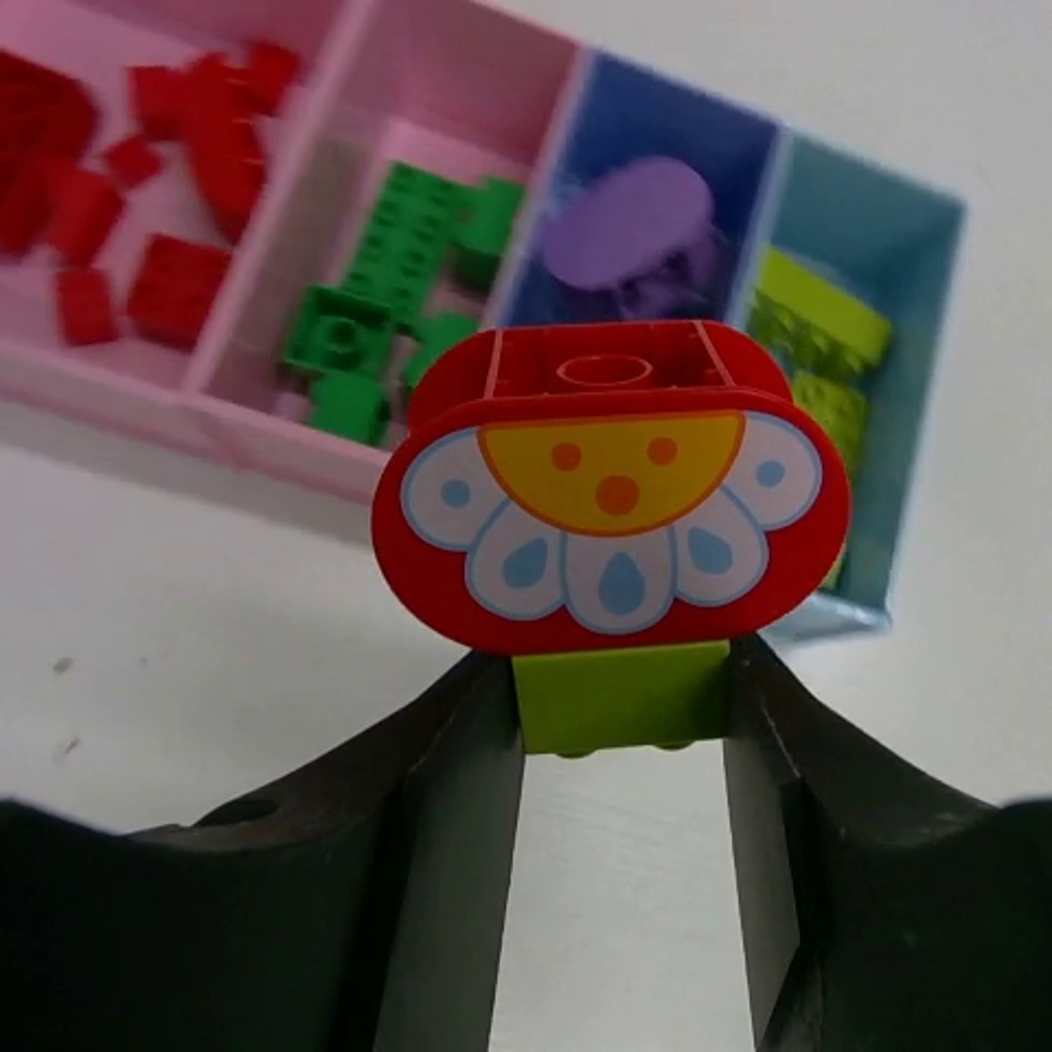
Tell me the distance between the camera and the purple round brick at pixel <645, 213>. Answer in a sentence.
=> The estimated depth of the purple round brick at pixel <645, 213> from the camera is 30.2 centimeters.
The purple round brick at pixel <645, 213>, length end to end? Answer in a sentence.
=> The object referred to as the purple round brick at pixel <645, 213> is roughly 6.3 centimeters long.
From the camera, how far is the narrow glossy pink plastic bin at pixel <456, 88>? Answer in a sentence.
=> From the lens, the narrow glossy pink plastic bin at pixel <456, 88> is about 33.0 centimeters away.
